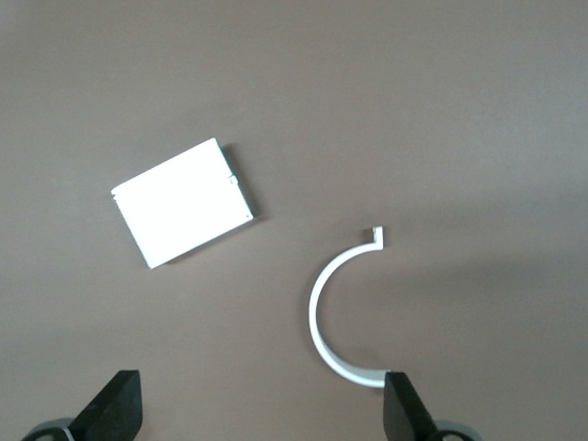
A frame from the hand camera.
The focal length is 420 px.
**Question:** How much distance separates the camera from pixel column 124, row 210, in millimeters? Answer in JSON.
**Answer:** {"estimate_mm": 454}

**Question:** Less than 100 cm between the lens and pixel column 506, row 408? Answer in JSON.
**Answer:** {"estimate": true}

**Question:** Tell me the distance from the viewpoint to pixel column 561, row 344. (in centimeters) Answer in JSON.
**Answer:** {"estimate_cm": 48.3}

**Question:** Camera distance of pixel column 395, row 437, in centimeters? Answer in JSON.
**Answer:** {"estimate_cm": 13.4}

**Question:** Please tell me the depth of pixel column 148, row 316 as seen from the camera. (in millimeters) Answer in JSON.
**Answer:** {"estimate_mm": 499}

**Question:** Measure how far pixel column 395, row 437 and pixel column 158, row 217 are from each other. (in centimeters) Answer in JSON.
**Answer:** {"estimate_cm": 37.8}

